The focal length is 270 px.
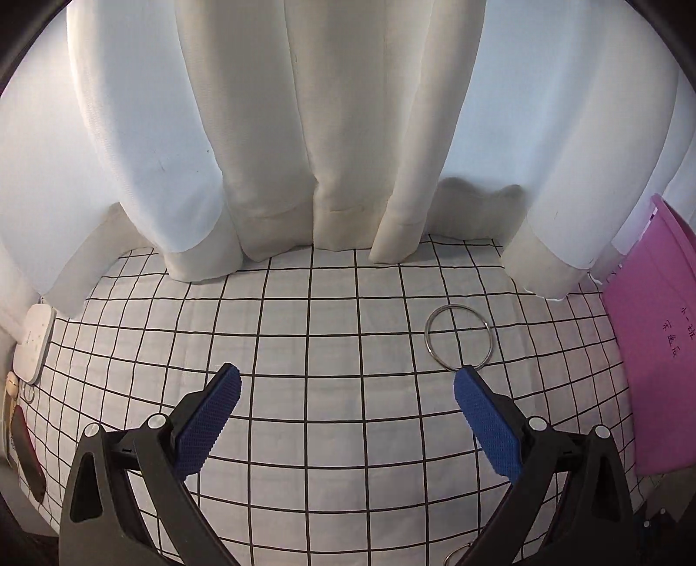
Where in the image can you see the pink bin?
[653, 370]

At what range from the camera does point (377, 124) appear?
0.174 meters

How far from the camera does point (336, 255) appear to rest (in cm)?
29.5

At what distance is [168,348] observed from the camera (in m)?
0.221

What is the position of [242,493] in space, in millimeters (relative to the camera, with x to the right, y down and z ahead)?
(-82, 158, 153)

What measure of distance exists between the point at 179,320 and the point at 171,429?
217 millimetres

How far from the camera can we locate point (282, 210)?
24.2 cm

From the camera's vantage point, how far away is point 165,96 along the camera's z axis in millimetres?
114

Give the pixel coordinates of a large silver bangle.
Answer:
[427,338]

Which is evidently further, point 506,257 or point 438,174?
point 506,257

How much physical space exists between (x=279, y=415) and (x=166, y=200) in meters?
0.200

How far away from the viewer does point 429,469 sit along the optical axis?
0.558 feet

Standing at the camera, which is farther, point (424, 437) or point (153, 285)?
point (153, 285)

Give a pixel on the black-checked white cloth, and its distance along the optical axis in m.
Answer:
(305, 348), 0.230 m

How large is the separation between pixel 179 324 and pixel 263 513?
198 mm

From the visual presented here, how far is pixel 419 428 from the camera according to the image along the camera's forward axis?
0.191m

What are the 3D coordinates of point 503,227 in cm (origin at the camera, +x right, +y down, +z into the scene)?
(19.9, -8.2, 29.3)

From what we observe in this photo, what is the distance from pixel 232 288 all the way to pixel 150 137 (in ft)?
0.574

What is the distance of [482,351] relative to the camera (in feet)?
0.757

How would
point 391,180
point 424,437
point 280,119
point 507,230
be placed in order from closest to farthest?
1. point 280,119
2. point 424,437
3. point 391,180
4. point 507,230
